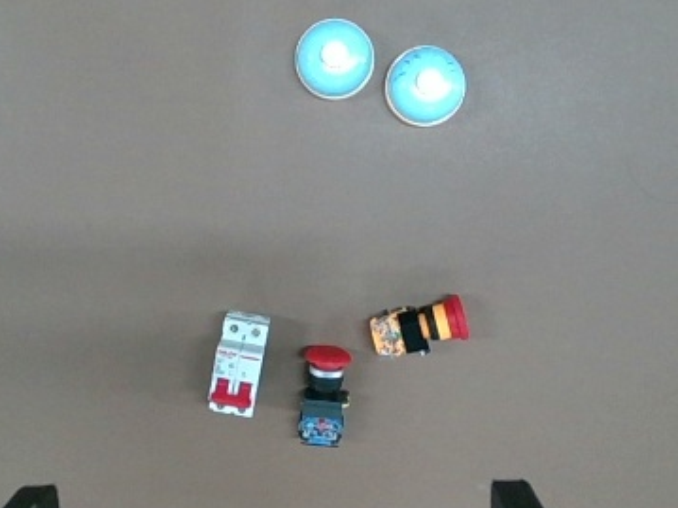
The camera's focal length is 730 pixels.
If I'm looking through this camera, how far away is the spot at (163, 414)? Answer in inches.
24.9 inches
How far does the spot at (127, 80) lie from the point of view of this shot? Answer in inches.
23.4 inches
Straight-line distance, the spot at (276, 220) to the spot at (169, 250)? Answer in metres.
0.095 metres
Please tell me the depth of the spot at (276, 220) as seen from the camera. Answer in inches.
24.0 inches
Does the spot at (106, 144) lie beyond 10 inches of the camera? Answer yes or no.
Yes
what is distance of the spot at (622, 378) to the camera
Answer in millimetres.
628 millimetres
